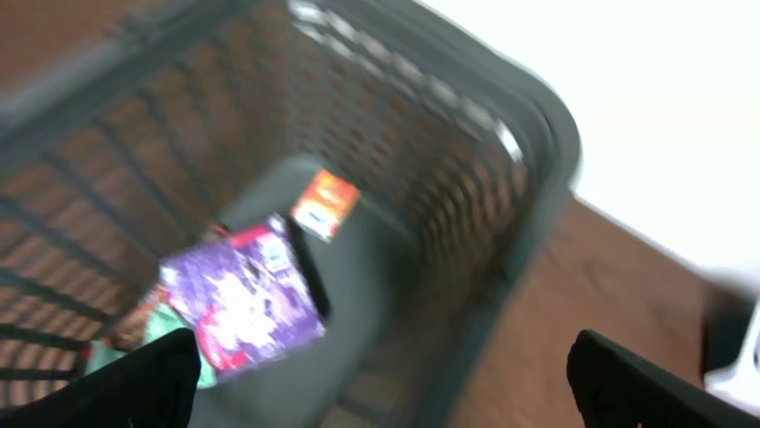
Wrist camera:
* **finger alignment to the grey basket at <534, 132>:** Right 0.11 metres / up 0.00 metres.
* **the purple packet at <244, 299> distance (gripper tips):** 0.31 metres.
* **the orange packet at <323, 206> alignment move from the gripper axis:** Left 0.07 metres / down 0.13 metres.
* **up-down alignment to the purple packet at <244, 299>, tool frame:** Down 0.16 metres.
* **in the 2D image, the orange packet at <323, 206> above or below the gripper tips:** Above.
